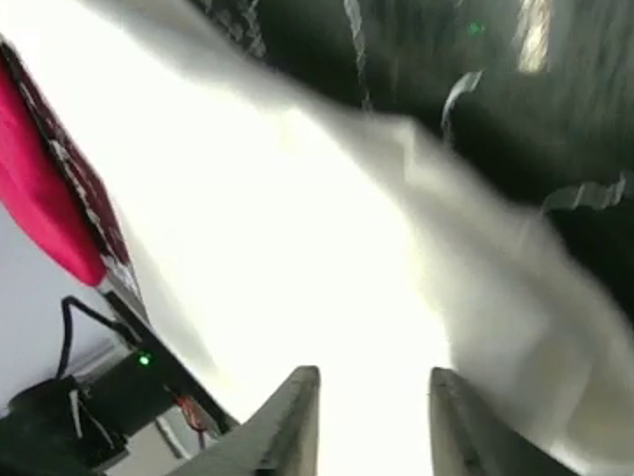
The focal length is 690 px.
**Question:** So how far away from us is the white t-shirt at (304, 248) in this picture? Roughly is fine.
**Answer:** About 18 cm.

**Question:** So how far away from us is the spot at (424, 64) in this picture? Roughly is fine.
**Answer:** About 13 cm.

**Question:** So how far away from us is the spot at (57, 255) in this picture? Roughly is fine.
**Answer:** About 59 cm.

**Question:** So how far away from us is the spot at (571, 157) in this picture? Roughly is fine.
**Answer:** About 11 cm.

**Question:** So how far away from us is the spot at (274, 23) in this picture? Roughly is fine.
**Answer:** About 17 cm.

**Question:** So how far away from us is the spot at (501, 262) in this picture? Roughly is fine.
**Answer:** About 12 cm.

